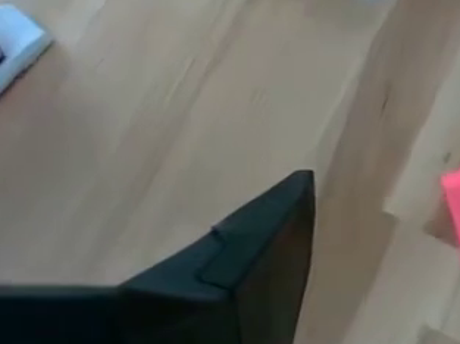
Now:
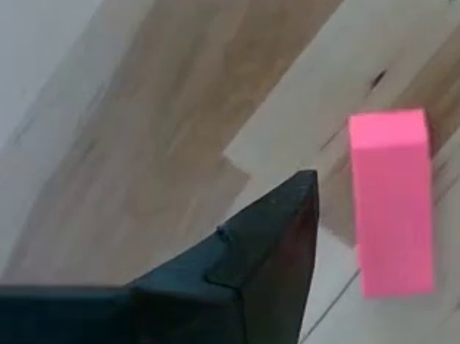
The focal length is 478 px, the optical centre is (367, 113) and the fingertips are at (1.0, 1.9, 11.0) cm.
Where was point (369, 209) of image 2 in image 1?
out of view
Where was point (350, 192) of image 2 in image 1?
[450, 214]
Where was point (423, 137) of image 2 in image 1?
out of view
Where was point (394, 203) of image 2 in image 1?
out of view
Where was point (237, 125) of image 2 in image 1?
[388, 190]
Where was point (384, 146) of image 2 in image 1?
out of view
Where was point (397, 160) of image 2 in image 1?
out of view
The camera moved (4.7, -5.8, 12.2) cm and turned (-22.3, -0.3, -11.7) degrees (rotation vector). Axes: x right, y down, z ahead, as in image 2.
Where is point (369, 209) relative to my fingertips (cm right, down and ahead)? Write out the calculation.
Match in image 1: out of view, so can't triangulate
Depth ~ 12.7 cm
Right of the camera = (x - centre x) * depth / focal length = (369 - 367) * 12.7 / 478 = 0.1 cm
Down from the camera = (y - centre y) * depth / focal length = (209 - 113) * 12.7 / 478 = 2.6 cm
From the fingertips = (right, down, depth) - fingertips = (0.1, 2.6, 12.7) - (1.0, 1.9, 11.0) = (-0.9, 0.7, 1.7) cm
Between the fingers? maybe
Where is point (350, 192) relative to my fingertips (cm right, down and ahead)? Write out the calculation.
Match in image 1: (450, 214)
Lens distortion: small
Without the rotation = (450, 214) rotated by (22.3, 0.3, 11.7) degrees = (449, 42)
Shift in y = 42 - 192 = -150 px
Pixels from centre = 42 - 113 = -71 px
Depth = (focal length * move down - pixels from centre * move ahead) / shift = (478 * (-5.8) - (-71) * 12.2) / (-150) = (-2772.4 - (-866.2)) / (-150) = -1906.2 / (-150) = 12.7 cm
Right of the camera = (x - centre x) * depth / focal length = (350 - 367) * 12.7 / 478 = -0.5 cm
Down from the camera = (y - centre y) * depth / focal length = (192 - 113) * 12.7 / 478 = 2.1 cm
From the fingertips = (right, down, depth) - fingertips = (-0.5, 2.1, 12.7) - (1.0, 1.9, 11.0) = (-1.5, 0.2, 1.7) cm
Between the fingers? no
